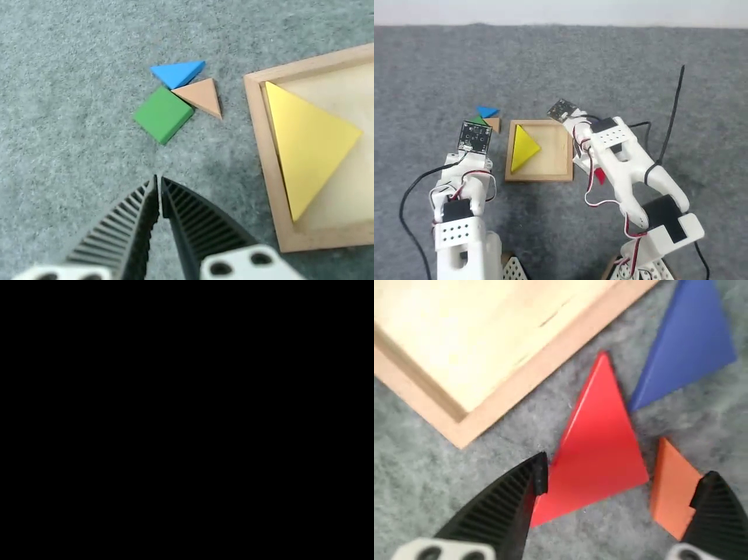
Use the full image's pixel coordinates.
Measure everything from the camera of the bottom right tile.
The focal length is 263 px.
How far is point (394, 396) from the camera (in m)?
0.121
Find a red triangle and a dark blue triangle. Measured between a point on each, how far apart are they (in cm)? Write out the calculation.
Red triangle: at (599, 449), depth: about 12.4 cm
Dark blue triangle: at (689, 345), depth: about 11.0 cm
Offset in the image plane: about 5.7 cm
Depth offset = 12.4 - 11.0 = 1.4 cm
Total distance = sqrt(offset in the image plane^2 + depth offset^2) = sqrt(5.7^2 + 1.4^2) = 5.9 cm
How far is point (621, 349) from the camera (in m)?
0.116
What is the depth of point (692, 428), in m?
0.128
